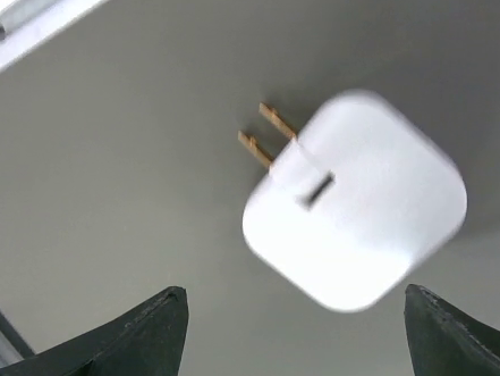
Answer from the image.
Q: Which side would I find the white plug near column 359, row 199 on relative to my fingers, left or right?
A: Easy: right.
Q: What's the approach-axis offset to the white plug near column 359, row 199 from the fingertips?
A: The white plug near column 359, row 199: 2 cm.
